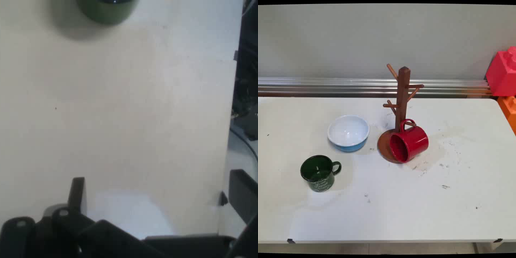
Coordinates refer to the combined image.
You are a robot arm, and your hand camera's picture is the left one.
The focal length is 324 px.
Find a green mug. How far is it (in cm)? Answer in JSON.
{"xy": [106, 8], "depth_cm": 36.5}
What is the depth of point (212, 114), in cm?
40.8
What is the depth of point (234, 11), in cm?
41.8
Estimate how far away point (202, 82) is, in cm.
40.9
